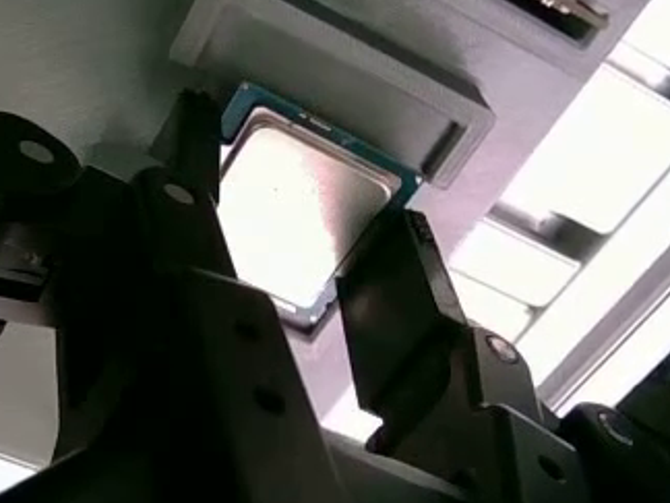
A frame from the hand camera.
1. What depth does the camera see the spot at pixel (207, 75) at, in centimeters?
15.3 centimeters
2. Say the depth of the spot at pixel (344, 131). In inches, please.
5.7 inches
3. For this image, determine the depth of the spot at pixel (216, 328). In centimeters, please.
8.6 centimeters
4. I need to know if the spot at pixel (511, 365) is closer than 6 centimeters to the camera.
no
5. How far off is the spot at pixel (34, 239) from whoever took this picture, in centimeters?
10.4 centimeters
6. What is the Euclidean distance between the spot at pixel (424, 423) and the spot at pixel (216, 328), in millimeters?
47 millimeters
